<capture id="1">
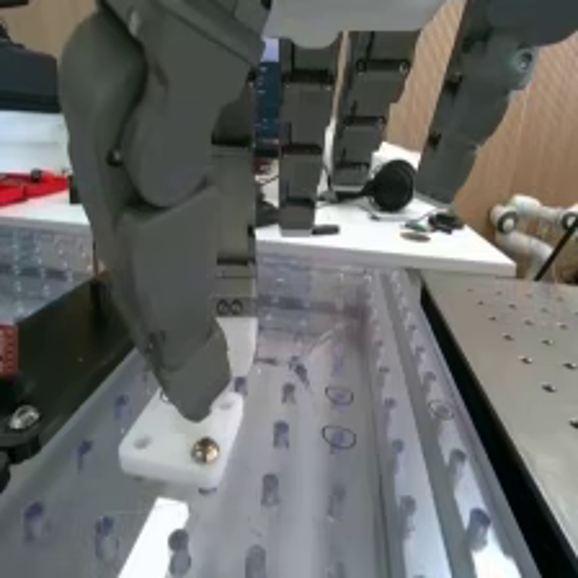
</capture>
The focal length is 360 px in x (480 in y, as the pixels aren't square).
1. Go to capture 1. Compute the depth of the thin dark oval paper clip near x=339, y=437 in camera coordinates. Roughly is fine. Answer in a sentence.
The camera is separated from the thin dark oval paper clip near x=339, y=437 by 152 millimetres.
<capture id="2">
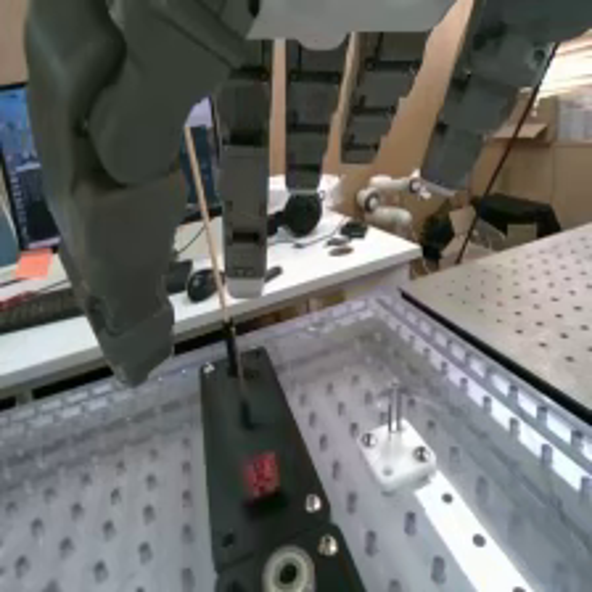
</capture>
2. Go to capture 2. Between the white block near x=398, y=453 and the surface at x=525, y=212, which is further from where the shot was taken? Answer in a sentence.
In terms of distance to the camera, between the surface at x=525, y=212 and the white block near x=398, y=453 the larger belongs to the surface at x=525, y=212.
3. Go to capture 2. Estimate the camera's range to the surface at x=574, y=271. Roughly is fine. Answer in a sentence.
The z-distance from the camera to the surface at x=574, y=271 is 430 millimetres.
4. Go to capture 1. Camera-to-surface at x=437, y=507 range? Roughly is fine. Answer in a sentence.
The surface at x=437, y=507 appears at a camera distance of 126 millimetres.
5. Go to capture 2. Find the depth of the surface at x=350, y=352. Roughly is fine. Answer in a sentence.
In camera coordinates, the surface at x=350, y=352 has a depth of 361 millimetres.
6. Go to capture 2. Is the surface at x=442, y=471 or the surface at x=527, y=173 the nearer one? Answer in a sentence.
Between the surface at x=442, y=471 and the surface at x=527, y=173, the one that comes first in depth is the surface at x=442, y=471.
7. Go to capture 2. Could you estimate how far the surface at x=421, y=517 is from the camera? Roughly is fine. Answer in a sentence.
From where the picture was taken, the surface at x=421, y=517 is about 202 millimetres away.
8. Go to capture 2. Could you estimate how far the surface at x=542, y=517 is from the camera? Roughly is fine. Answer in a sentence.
The surface at x=542, y=517 appears at a camera distance of 193 millimetres.
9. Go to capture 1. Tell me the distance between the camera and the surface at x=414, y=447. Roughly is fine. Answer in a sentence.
The distance from the camera to the surface at x=414, y=447 is 149 millimetres.
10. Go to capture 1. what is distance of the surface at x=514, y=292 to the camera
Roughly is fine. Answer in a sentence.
From where the picture was taken, the surface at x=514, y=292 is about 306 millimetres away.
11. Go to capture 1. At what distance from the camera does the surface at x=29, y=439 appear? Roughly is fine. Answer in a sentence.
In camera coordinates, the surface at x=29, y=439 has a depth of 131 millimetres.
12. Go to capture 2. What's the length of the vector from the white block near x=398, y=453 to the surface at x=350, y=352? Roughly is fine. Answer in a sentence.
A straight line from the white block near x=398, y=453 to the surface at x=350, y=352 would be 133 millimetres long.
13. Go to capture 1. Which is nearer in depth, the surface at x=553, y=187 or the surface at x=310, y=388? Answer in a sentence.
In the depth comparison of the surface at x=553, y=187 and the surface at x=310, y=388, the closer one is the surface at x=310, y=388.
